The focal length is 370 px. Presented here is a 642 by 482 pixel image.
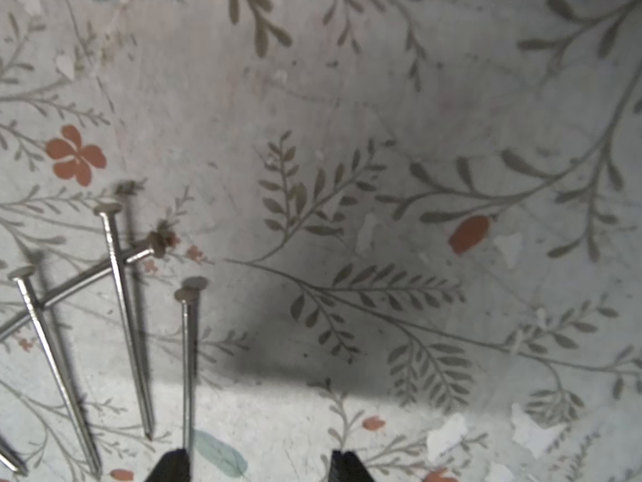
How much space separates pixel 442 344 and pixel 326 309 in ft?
0.11

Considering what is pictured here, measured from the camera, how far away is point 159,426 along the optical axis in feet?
0.37

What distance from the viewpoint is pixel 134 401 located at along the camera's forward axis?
0.11m

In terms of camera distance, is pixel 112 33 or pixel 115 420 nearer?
pixel 112 33

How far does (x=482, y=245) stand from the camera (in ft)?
0.34

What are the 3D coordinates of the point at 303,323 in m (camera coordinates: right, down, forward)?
(-0.006, 0.022, 0.106)

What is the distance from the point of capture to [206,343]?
0.10 metres

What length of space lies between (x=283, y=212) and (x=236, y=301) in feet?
0.09

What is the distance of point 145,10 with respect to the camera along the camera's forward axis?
8.0 centimetres

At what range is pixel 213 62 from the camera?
0.279 feet

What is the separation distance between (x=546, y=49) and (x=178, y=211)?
0.301ft

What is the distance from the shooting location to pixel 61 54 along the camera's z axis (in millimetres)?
81

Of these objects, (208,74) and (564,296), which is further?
(564,296)

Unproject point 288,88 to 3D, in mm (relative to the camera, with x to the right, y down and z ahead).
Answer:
(-8, -33, 88)

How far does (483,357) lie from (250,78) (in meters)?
0.10

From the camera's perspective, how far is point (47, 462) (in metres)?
0.11

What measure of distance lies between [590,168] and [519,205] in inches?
0.67

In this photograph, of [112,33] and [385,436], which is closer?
[112,33]

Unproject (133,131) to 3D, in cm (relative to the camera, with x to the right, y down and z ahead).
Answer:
(-4.7, -2.5, 8.7)

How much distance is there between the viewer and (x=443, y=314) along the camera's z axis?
0.11 m

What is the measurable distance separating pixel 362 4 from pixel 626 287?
0.315 ft
